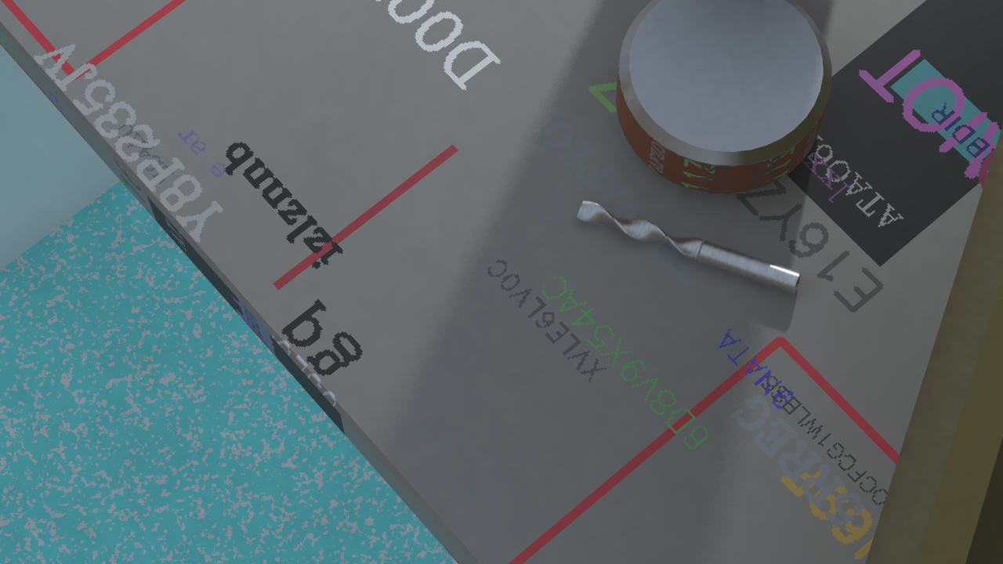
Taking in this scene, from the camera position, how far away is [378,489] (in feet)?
5.424

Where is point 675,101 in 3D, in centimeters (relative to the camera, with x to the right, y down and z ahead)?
(6.9, -7.1, 86.3)

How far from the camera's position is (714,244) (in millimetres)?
869

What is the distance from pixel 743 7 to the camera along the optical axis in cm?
87.9

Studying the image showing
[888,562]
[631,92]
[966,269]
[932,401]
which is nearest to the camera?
[888,562]

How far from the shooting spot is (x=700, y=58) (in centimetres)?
87.1

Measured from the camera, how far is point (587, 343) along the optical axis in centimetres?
86.2

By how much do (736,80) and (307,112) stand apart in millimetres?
177

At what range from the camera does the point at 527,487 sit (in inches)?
33.05

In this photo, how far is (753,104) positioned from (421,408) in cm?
17.7

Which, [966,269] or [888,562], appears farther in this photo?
[966,269]

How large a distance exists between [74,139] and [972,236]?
0.957 meters

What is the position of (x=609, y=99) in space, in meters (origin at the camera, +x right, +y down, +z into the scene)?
(0.044, -0.075, 0.903)

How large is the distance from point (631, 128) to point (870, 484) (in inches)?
6.66

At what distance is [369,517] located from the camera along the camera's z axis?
164.5 centimetres

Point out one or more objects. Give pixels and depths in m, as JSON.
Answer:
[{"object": "can", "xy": [722, 91], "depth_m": 0.865}]

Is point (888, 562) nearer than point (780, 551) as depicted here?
Yes

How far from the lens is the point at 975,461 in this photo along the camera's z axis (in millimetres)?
612
